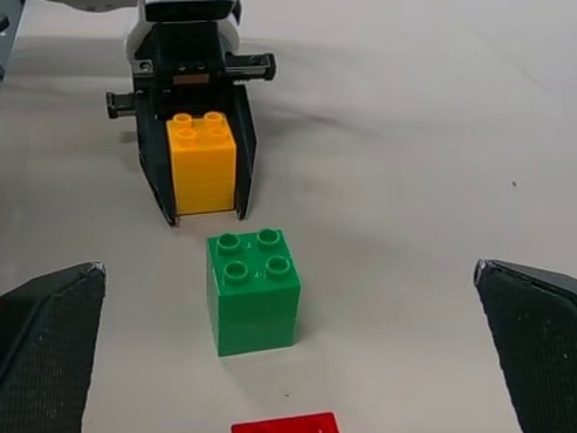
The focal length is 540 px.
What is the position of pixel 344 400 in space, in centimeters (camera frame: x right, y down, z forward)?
(2.0, 6.8, 20.1)

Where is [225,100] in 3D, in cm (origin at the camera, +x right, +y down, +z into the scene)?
(-3.3, -6.1, 28.4)

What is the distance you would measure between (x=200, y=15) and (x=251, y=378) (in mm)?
158

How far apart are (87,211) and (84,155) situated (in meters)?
0.050

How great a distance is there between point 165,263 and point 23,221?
76 millimetres

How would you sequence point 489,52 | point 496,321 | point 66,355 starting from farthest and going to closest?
point 489,52 → point 496,321 → point 66,355

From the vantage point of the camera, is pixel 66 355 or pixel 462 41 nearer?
pixel 66 355

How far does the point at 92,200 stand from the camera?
0.875 feet

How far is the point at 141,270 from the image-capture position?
0.235 m

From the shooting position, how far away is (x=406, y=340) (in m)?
0.225

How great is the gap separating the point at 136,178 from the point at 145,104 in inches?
1.55

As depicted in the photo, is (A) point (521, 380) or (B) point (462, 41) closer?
(A) point (521, 380)

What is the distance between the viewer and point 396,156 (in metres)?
0.323

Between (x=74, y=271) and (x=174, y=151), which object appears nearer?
(x=74, y=271)

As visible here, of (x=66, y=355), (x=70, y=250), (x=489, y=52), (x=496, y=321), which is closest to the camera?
(x=66, y=355)

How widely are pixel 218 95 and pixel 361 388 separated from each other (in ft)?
0.532

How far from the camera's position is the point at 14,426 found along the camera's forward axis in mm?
60

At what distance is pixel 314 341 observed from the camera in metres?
0.220

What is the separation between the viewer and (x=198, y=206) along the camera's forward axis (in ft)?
0.871

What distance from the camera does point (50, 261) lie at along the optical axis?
23.4cm

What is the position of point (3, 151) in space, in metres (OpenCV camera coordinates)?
(-0.160, -0.037, 0.292)

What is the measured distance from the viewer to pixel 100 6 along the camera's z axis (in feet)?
0.993

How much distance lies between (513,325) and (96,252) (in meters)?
0.192
